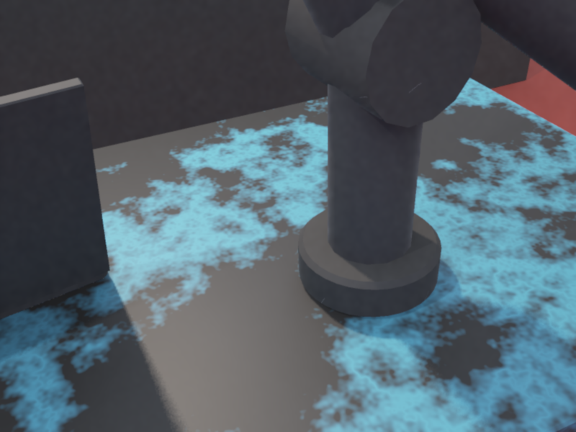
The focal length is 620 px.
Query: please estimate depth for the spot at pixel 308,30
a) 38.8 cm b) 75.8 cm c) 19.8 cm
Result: a
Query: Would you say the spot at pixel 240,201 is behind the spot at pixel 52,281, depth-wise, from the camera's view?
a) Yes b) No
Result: a
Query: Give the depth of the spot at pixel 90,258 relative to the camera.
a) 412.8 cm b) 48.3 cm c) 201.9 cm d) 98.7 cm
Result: b
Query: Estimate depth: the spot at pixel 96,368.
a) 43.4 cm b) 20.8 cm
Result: a
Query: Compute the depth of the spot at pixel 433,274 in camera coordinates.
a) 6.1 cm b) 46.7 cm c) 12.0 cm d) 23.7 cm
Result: b
